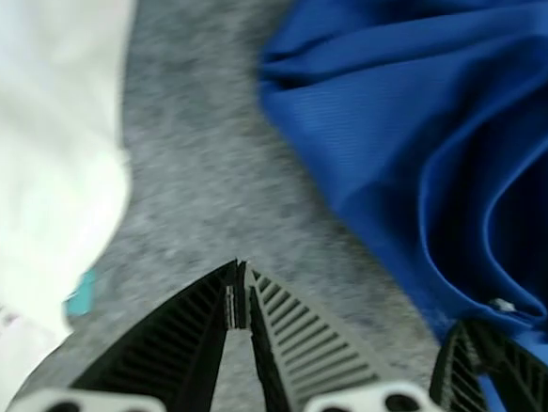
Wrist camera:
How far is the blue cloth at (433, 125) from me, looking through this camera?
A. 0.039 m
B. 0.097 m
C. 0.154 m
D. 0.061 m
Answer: C
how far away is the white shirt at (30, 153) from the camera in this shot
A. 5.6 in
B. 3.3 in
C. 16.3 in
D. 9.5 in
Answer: A
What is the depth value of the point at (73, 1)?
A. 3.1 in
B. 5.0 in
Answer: B
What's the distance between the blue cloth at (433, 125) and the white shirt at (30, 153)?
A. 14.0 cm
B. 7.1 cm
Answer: A
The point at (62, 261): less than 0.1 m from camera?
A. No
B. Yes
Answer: A
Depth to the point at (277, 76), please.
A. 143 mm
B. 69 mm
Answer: A
